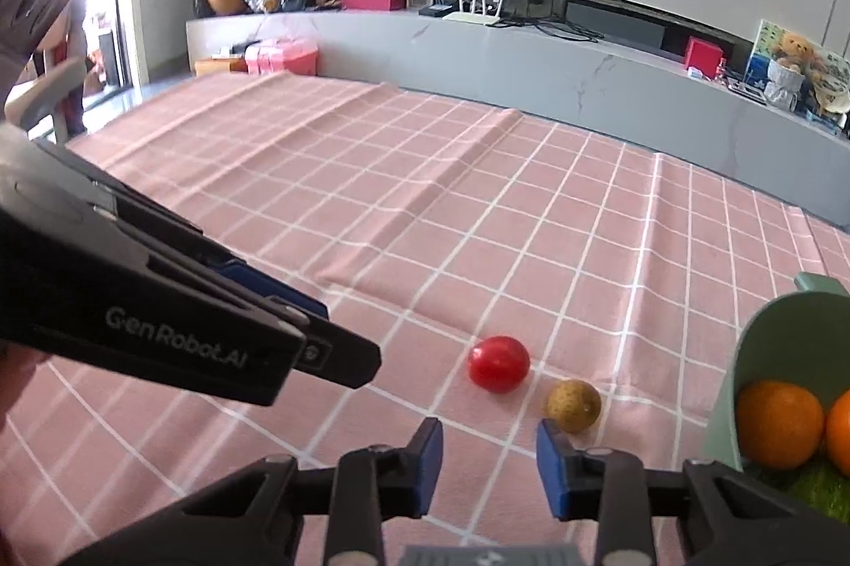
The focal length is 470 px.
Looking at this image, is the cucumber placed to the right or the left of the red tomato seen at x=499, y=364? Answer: right
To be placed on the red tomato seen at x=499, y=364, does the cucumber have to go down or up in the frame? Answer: up
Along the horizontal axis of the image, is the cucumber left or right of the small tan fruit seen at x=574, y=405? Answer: right
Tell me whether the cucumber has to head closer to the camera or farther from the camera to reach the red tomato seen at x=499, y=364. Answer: farther
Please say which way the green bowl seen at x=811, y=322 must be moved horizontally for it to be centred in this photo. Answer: left
